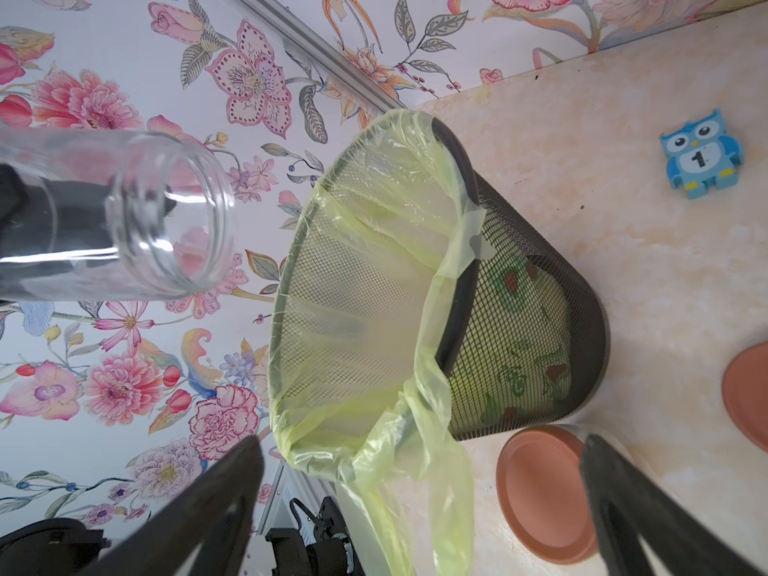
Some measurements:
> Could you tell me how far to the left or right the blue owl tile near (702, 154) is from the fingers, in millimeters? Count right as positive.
262
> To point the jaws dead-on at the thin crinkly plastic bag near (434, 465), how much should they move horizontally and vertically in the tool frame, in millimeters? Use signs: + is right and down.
[5, 36]
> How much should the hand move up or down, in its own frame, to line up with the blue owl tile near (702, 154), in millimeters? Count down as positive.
-49
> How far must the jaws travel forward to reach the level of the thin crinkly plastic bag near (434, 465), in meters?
0.023
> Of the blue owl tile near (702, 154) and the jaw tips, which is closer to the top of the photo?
the blue owl tile near (702, 154)
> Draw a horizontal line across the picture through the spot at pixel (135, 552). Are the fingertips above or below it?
above
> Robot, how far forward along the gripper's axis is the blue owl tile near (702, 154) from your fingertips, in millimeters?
257
